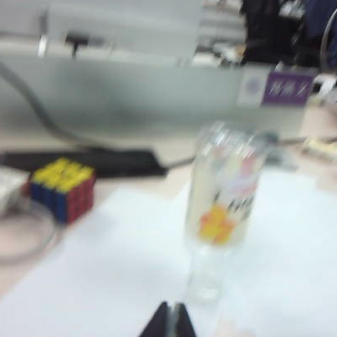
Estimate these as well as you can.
### Compare the plastic bottle located at (223, 206) with the point at (183, 74): which one is closer to the camera?
the plastic bottle located at (223, 206)

### Give the depth of the point at (320, 319) relative to the camera.
416 mm

### Say whether the point at (24, 306) sits closer to the lens than the point at (20, 75) does. Answer yes or no.
yes

